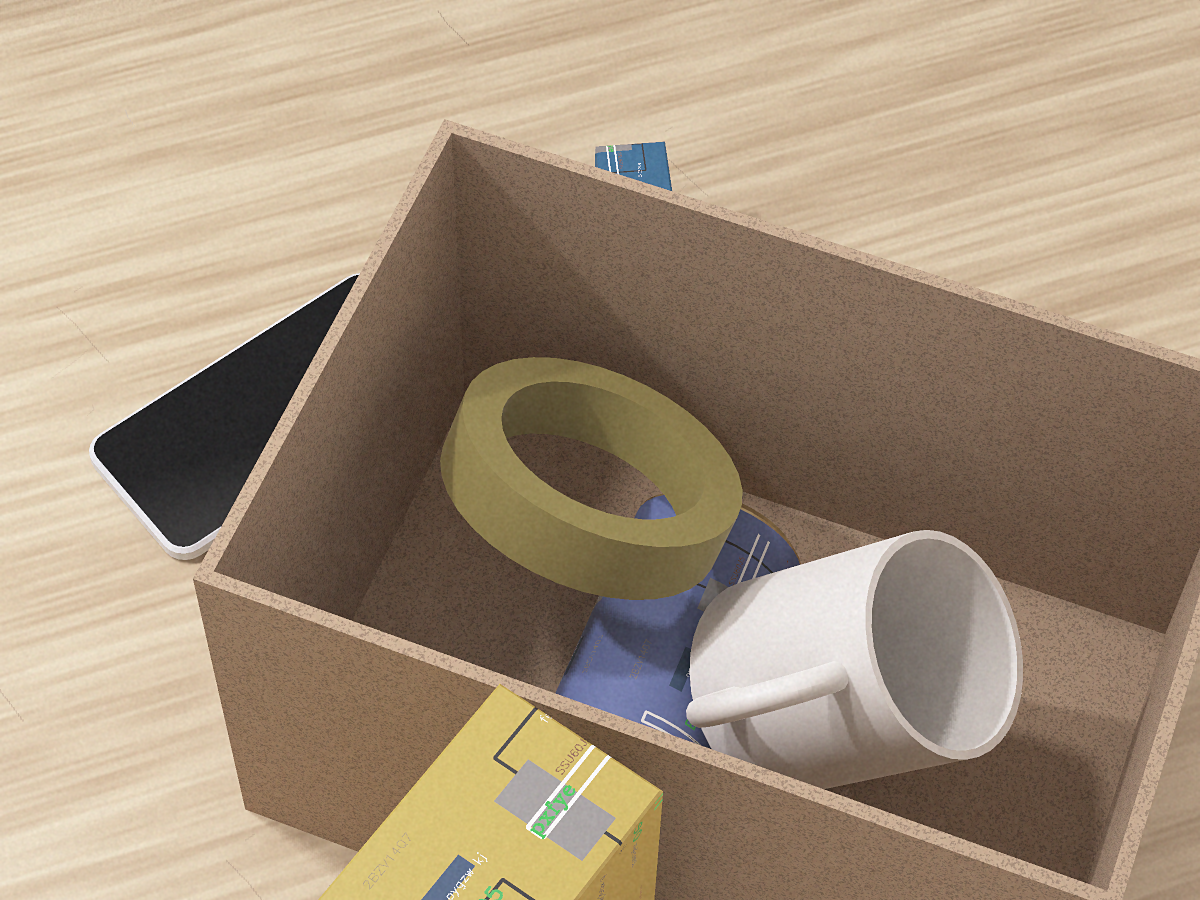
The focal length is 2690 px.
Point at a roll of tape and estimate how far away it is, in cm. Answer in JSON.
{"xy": [573, 527], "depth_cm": 89.4}
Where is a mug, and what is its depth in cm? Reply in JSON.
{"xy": [835, 672], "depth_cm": 87.5}
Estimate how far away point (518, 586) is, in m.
1.033
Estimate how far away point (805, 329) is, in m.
0.954
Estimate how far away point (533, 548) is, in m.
0.902
